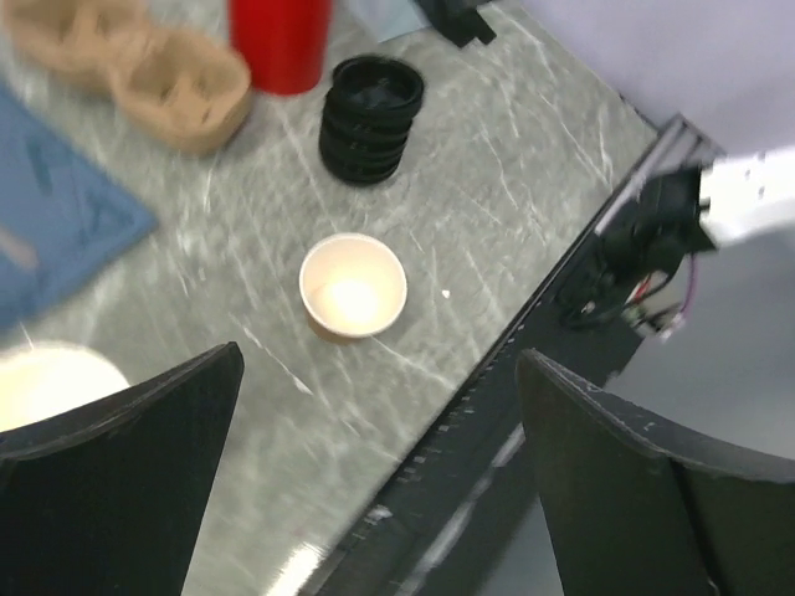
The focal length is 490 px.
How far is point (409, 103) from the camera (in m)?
0.448
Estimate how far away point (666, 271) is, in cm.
51.0
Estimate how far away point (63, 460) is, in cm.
7.2
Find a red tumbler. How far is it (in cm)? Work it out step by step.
Location: (280, 36)
Endpoints: (235, 47), (324, 47)
Size in pixels = 324 - 235 = 89 px
Physical size: about 9.1 cm
Distance = focal length * physical size / size in pixels = 490 * 9.1 / 89 = 50.1 cm
